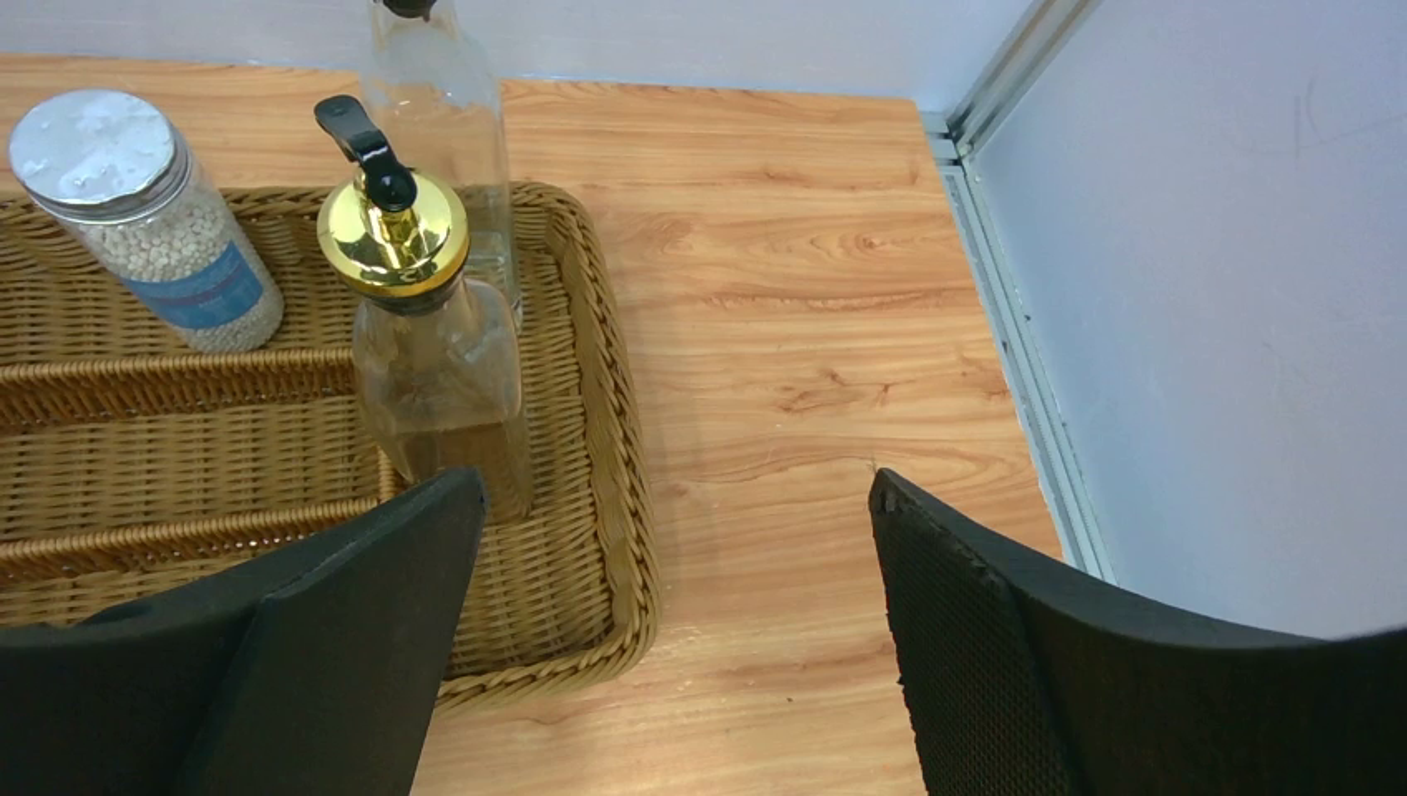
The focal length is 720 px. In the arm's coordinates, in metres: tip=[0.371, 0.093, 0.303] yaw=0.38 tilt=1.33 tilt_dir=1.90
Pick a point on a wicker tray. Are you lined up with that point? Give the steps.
Wicker tray: at (163, 438)
Spot straight below the gripper: (592, 645)
Error right in the image ≈ -0.242 m
Error up in the image ≈ 0.101 m
Image right, in the arm's axes = (cos(yaw), sin(yaw)) = (cos(0.38), sin(0.38)) = (0.929, 0.371)
Image up, in the arm's axes = (-sin(yaw), cos(yaw)) = (-0.371, 0.929)
Move = error right × image right + error up × image up = -0.242 × (0.929, 0.371) + 0.101 × (-0.371, 0.929) = (-0.262, 0.004) m
Target = tip + move = (0.371, 0.093) + (-0.262, 0.004) = (0.109, 0.097) m
Length of the move = √((-0.262)² + 0.004²) = 0.262 m
Lined up (within 0.02 m)? 0.262 ≥ 0.02, so no
